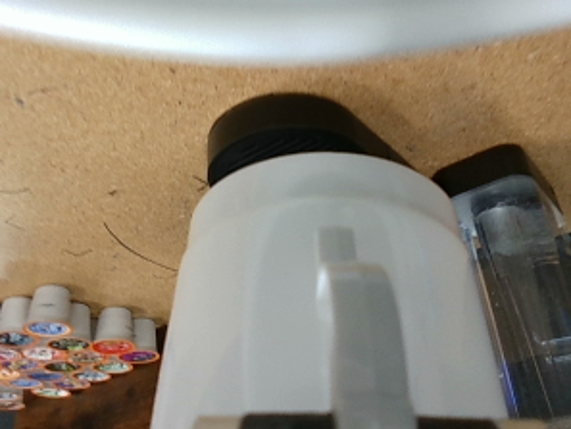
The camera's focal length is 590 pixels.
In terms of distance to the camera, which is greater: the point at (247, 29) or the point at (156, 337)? point at (156, 337)
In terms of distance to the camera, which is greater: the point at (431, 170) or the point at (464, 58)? point at (431, 170)
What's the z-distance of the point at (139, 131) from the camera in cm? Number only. 42.3
